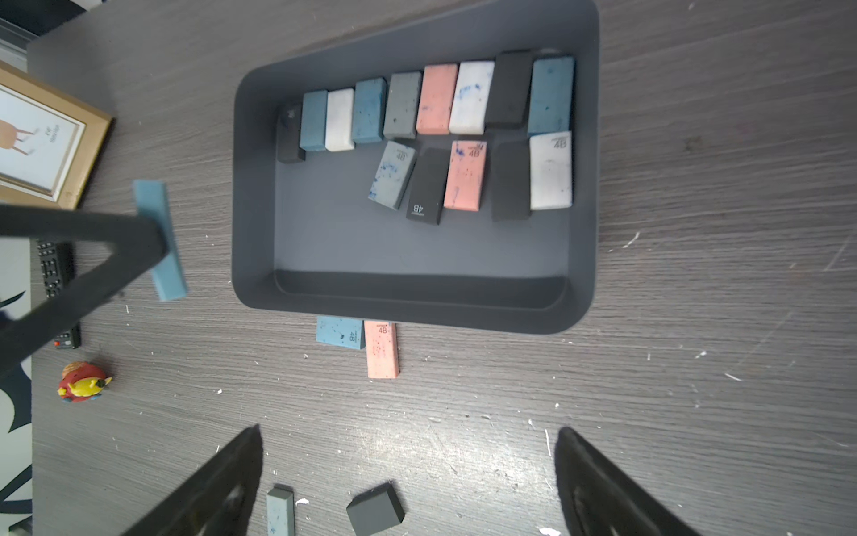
fingertips to the light blue rectangular eraser at (x=340, y=332), forward component along the gripper's pointing direction only in metres? Round it. Answer: 0.14 metres
What left-right and up-down translation of the end effector aligns it with the dark grey eraser at (x=376, y=512), leaving depth alone in metres? Round it. Answer: left by 0.03 metres, then down by 0.18 metres
Distance and direction, both horizontal and vertical, from the gripper's aim to the pink eraser at (x=468, y=151) in metres? Round it. Answer: right by 0.04 metres, then up by 0.06 metres
Is the light blue rectangular eraser at (x=340, y=332) positioned to the left or right of the gripper in this frame? Answer: left
